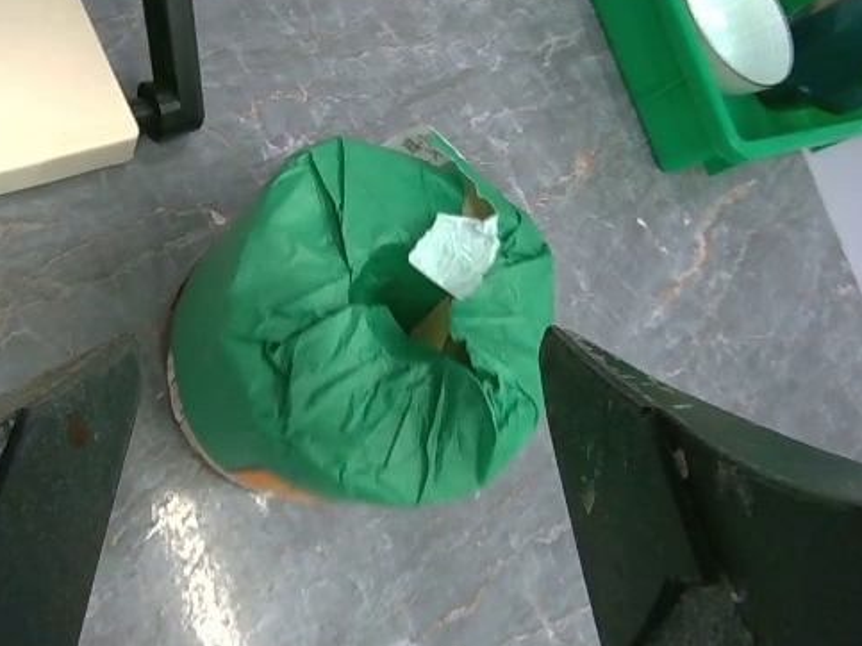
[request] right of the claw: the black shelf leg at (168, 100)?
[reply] nope
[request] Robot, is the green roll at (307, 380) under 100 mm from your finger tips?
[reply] yep
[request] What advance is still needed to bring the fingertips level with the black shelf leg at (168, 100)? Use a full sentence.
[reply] Looking down the gripper's axis, the fingertips are behind the black shelf leg at (168, 100) by 16.2 cm.
